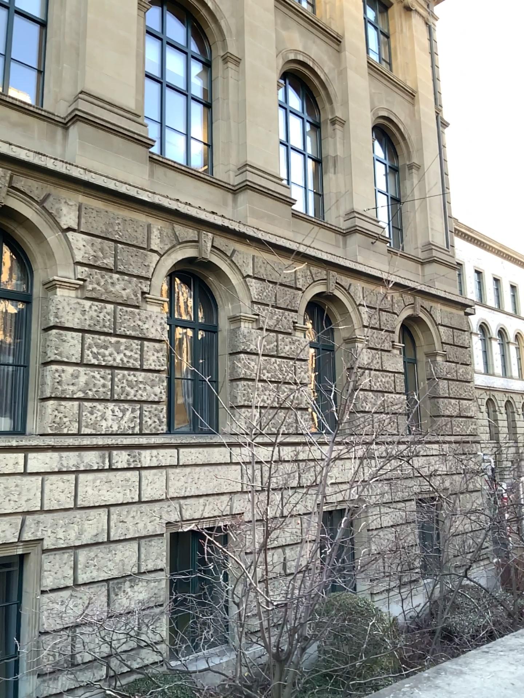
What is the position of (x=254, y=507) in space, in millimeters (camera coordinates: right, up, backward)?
(-28, -668, -2334)

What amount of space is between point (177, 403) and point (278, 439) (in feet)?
2.34

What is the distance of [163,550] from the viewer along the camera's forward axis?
251 centimetres

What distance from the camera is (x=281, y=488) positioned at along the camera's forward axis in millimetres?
2055

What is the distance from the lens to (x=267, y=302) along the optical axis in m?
2.17

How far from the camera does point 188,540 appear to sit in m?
2.51

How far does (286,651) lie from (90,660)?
850mm

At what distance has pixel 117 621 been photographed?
235cm

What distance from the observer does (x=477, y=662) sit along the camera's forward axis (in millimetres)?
1989

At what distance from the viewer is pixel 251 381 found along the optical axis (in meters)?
2.15

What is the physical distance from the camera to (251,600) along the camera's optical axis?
2.04 m

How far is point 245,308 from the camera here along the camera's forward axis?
2.15 m

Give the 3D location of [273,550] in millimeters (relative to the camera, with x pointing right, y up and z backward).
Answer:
(42, -725, -2004)

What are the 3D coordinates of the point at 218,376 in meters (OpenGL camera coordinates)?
(-0.16, -0.13, -2.15)
